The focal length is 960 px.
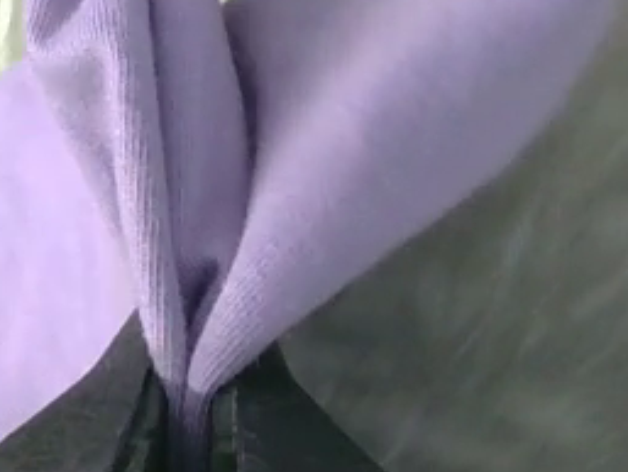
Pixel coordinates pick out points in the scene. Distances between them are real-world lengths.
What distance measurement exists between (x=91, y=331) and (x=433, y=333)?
104mm

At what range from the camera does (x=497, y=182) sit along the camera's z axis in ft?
0.736

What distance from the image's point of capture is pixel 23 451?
84mm

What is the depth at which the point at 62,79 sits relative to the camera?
11.4 cm

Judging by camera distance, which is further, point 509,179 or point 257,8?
point 509,179

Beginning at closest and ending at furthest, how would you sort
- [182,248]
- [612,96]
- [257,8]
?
[182,248]
[257,8]
[612,96]

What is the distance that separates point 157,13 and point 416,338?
0.144m

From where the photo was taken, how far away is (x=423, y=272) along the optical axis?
0.236m

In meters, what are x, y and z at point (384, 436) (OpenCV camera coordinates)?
(0.017, 0.050, 0.246)

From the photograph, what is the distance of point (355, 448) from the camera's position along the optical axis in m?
0.088

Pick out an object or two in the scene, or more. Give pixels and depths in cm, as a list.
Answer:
- lavender fabric (172, 101): 11.2 cm

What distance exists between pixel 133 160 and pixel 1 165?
208 mm

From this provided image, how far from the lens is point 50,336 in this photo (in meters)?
0.291

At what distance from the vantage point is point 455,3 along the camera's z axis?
127 mm

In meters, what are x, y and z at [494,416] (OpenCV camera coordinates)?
(0.042, 0.042, 0.231)

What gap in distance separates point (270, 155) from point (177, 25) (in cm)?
2.0

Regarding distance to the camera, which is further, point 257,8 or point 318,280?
point 257,8

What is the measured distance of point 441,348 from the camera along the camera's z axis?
236 mm
